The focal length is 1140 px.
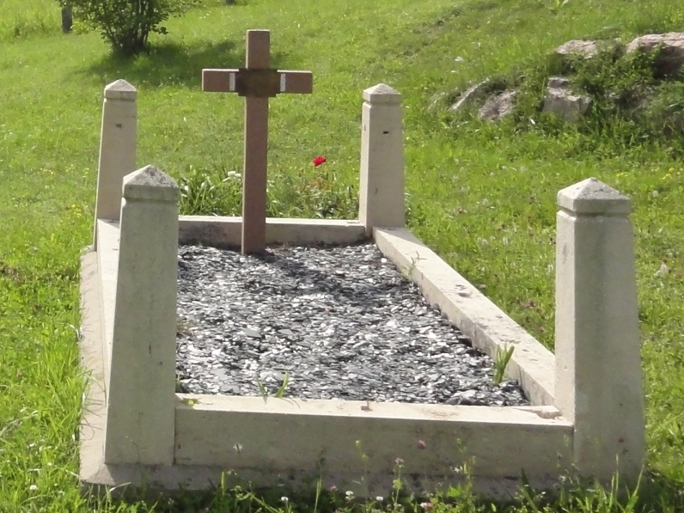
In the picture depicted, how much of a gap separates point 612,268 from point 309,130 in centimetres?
940

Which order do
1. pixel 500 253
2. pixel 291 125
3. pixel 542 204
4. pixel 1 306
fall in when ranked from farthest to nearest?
pixel 291 125, pixel 542 204, pixel 500 253, pixel 1 306

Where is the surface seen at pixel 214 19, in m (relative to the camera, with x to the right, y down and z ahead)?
(-2.49, -4.63, 22.28)

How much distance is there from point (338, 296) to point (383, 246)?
1139mm

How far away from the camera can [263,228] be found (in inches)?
293

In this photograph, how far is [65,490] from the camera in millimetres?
3925

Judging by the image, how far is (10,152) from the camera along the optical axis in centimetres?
1279

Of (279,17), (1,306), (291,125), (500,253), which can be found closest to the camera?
(1,306)

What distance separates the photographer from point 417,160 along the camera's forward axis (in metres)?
11.2

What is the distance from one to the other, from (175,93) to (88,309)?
10.1 m

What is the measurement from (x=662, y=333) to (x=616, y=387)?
2.14 m

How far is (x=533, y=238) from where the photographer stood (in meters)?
8.18

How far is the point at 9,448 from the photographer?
428 cm

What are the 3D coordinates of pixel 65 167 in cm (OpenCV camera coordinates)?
(-288, -92, 1191)

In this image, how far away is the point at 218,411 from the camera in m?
4.01

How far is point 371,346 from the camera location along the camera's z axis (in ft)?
18.1

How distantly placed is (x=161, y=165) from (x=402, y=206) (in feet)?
14.0

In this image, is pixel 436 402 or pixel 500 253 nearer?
pixel 436 402

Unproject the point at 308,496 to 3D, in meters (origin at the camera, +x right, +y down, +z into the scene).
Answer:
(-0.12, 0.82, 3.93)

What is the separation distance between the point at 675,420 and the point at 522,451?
1034 millimetres

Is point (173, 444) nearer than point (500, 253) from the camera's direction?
Yes

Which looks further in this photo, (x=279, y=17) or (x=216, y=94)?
(x=279, y=17)

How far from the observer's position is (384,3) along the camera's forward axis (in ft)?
68.2
